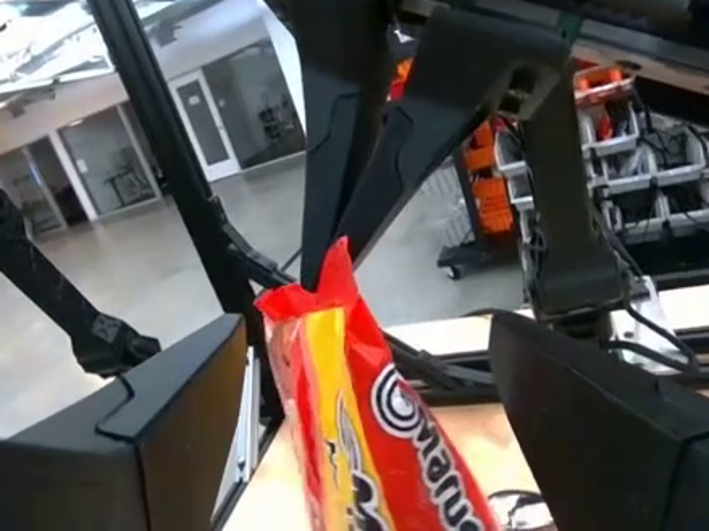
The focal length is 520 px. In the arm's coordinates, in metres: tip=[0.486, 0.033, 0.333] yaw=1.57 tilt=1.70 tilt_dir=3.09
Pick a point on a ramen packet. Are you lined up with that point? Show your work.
Ramen packet: at (386, 476)
Spot straight below the gripper: (373, 355)
Gap right in the image ≈ -0.005 m (measured parallel to the ground, though from here the point appears right of the landing spot)
Gap up in the image ≈ -0.010 m
Image right, in the arm's axes = (cos(yaw), sin(yaw)) = (cos(1.57), sin(1.57)) = (0.001, 1.000)
Image up, in the arm's axes = (-sin(yaw), cos(yaw)) = (-1.000, 0.001)
Move = gap right · image right + gap up · image up = -0.005 · (0.001, 1.000) + (-0.010) · (-1.000, 0.001) = (0.010, -0.005) m
New position = tip + move = (0.486, 0.033) + (0.010, -0.005) = (0.496, 0.028) m
Distance to move = √(0.010² + (-0.005)²) = 0.011 m
Lined up (within 0.02 m)? 0.011 < 0.02, so yes
